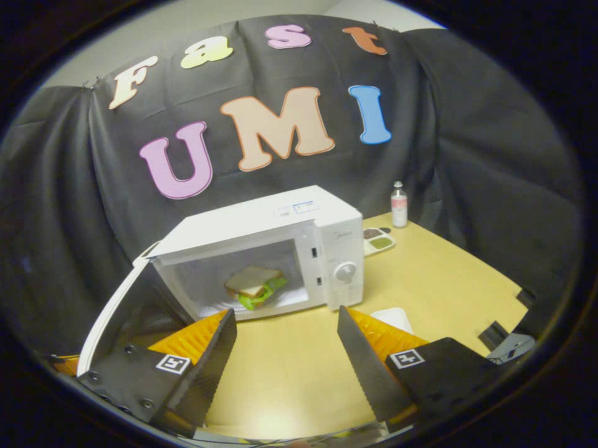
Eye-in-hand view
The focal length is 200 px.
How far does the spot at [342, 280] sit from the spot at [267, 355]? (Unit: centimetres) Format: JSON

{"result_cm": 24.2}

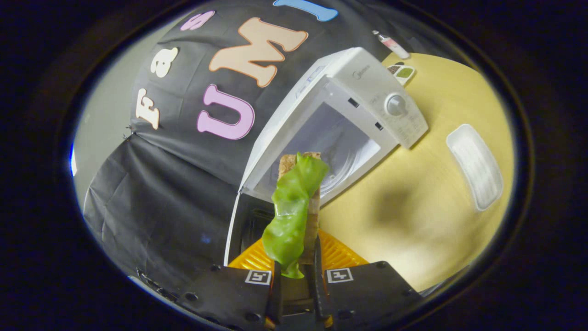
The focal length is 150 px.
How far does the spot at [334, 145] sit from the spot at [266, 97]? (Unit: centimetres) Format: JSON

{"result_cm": 37.9}

